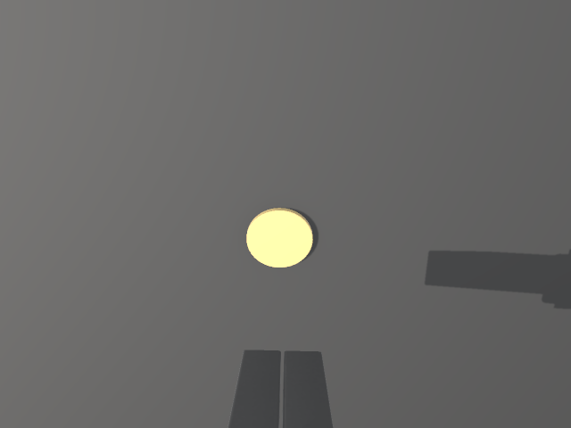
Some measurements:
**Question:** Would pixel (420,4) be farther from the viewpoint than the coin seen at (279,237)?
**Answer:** no

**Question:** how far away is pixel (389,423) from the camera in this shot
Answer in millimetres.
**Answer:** The camera is 199 mm from pixel (389,423).

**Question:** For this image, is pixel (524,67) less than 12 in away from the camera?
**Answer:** yes

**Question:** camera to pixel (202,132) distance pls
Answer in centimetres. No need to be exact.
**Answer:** It's 14 cm away.

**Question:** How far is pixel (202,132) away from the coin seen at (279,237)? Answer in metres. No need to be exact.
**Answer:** My estimate is 0.04 m.

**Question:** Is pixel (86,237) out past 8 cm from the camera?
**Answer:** yes

